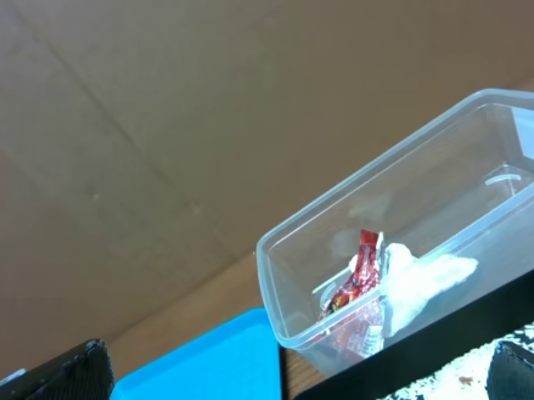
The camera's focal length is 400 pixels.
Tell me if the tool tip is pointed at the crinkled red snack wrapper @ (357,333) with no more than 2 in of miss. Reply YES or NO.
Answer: NO
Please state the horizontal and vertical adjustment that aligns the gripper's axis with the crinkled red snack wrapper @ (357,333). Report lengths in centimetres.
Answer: right by 5, down by 14
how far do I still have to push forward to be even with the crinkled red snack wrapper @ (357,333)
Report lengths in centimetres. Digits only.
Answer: 17
